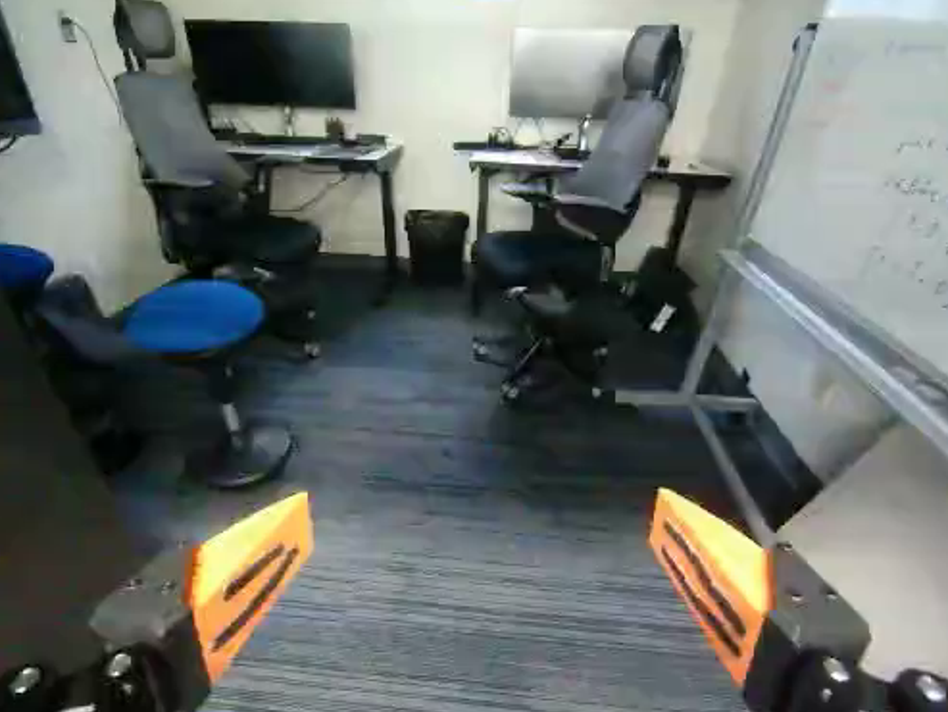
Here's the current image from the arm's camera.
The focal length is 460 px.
Moving the monitor the least distance sideways to touch a side border, which border, left or right, would it touch?
A) left
B) right
A

The monitor would end up on which side, right or left, if the picture were turned through 180°?
A) left
B) right
B

